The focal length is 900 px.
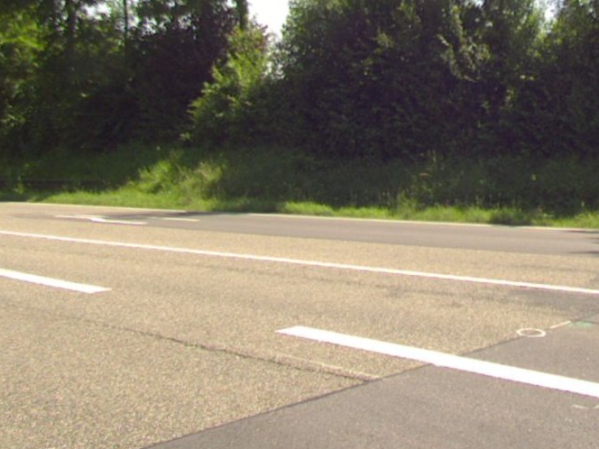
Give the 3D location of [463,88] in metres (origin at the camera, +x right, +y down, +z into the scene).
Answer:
(4.43, -3.55, 23.78)

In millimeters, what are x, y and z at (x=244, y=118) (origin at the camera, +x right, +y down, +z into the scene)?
(-1828, -3515, 31022)

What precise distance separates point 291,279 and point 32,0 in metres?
29.3

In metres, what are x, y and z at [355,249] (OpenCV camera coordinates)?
(0.84, 0.35, 13.16)

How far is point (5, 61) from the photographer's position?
4322 cm

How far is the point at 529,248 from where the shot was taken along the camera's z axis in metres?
12.6

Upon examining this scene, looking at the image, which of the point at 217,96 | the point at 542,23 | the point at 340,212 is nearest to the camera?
the point at 340,212

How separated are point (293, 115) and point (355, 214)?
8371 millimetres

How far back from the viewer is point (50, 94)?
41.9 meters

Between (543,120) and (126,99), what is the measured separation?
19706 mm

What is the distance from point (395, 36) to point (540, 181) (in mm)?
7821

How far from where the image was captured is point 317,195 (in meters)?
25.7

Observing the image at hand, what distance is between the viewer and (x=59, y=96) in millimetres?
39296

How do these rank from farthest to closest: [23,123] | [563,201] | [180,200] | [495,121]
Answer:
1. [23,123]
2. [180,200]
3. [495,121]
4. [563,201]

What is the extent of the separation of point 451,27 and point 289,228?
9498 millimetres

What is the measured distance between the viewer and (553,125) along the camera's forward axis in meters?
21.5

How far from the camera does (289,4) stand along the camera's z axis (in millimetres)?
30933

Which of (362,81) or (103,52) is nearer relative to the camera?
(362,81)

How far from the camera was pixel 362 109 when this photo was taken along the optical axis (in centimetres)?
2664

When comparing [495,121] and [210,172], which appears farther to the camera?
[210,172]

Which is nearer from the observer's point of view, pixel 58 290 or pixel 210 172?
pixel 58 290

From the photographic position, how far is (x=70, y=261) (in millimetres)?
12762

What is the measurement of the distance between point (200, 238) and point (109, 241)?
1.50 meters
